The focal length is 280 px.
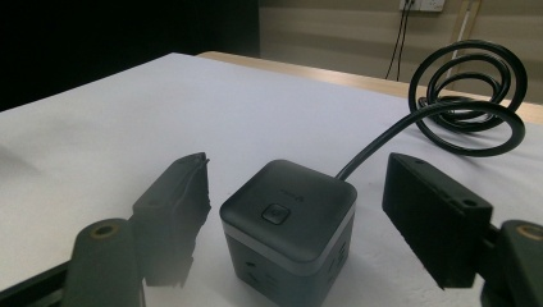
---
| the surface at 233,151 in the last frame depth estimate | 0.290m |
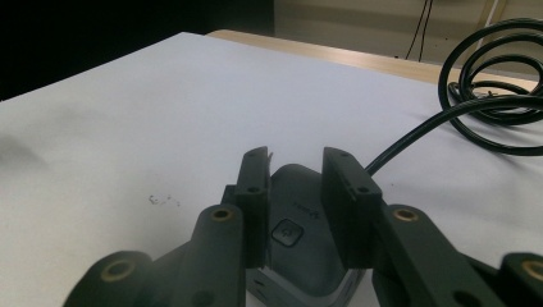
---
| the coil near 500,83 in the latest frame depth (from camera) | 0.293m |
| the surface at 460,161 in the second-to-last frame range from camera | 0.249m |
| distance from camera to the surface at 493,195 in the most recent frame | 0.196m |
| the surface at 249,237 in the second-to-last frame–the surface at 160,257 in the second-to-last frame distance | 0.067m |
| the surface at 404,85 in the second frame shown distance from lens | 0.322m |
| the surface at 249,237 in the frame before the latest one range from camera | 0.136m |
